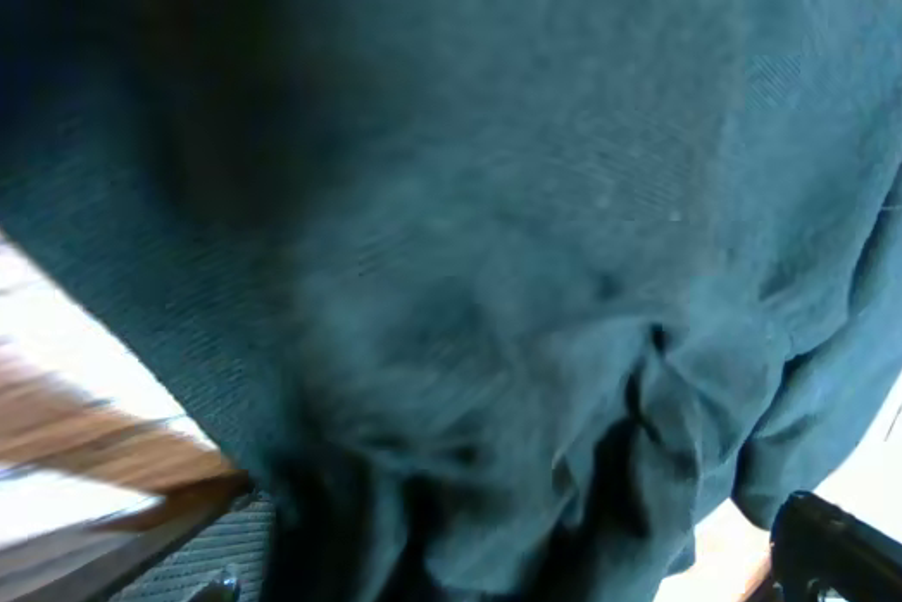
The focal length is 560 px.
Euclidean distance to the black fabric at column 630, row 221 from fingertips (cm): 5.7
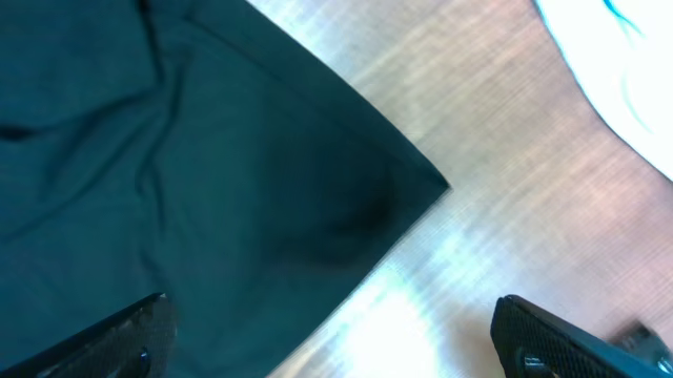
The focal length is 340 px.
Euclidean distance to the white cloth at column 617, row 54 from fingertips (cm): 33.3
